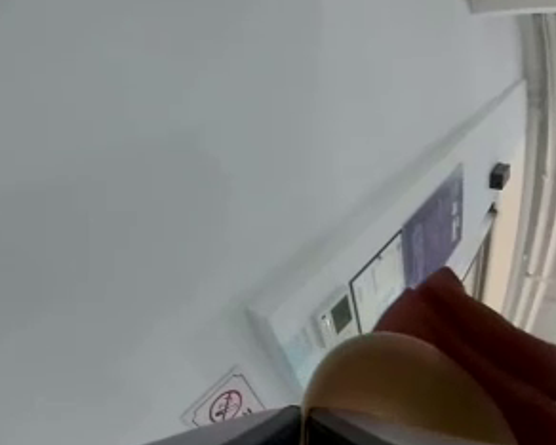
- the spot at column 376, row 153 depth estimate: 587 millimetres
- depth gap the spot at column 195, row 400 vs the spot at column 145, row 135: 73 millimetres
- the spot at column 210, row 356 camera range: 382 millimetres
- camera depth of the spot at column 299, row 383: 452 millimetres
